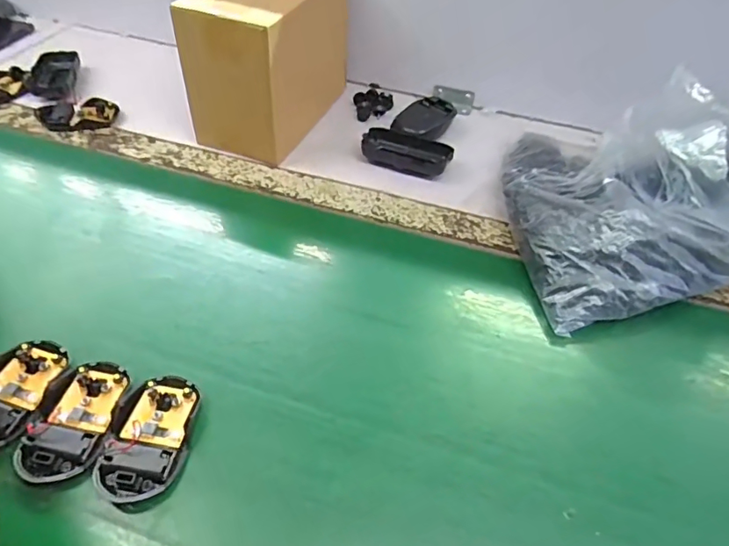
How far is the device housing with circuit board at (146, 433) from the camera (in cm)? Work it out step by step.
Edge pixels: (183, 378), (116, 505)
Physical size ≈ 10.7 cm
Size in the image = √((183 - 116)² + (505 - 378)²) = 144 px
Focal length ≈ 510 px
Depth = focal length × physical size / size in the image = 510 × 10.7 / 144 = 37.9 cm
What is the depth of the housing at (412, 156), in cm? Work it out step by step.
Edge pixels: (361, 140), (449, 162)
Physical size ≈ 11.2 cm
Size in the image = √((449 - 361)² + (162 - 140)²) = 91 px
Depth = focal length × physical size / size in the image = 510 × 11.2 / 91 = 62.8 cm
